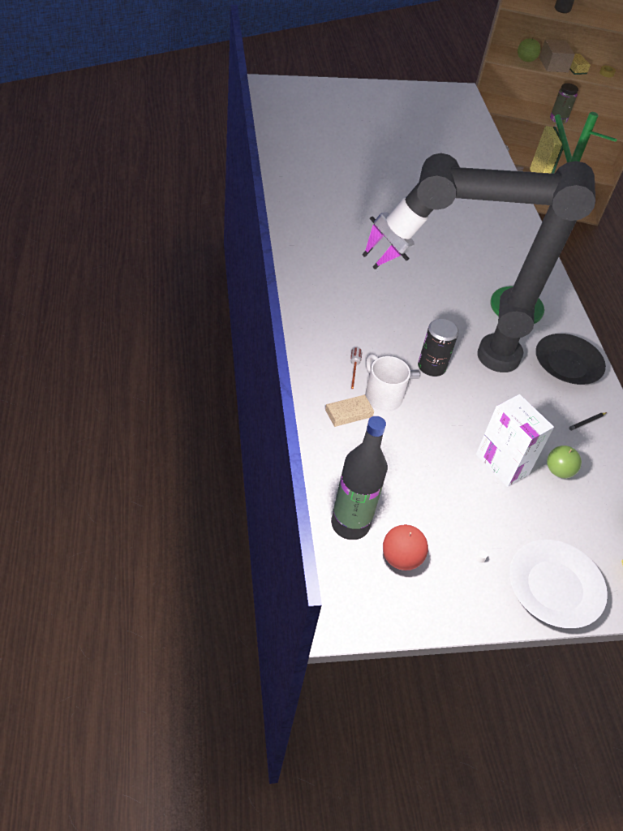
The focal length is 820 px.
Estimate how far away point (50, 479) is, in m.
2.346
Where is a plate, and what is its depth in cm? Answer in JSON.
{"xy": [570, 359], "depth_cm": 190.5}
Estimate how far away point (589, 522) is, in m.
1.614
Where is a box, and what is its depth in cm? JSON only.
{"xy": [349, 411], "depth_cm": 170.7}
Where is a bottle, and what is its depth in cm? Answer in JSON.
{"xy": [361, 484], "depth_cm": 139.2}
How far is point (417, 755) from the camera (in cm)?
195.5
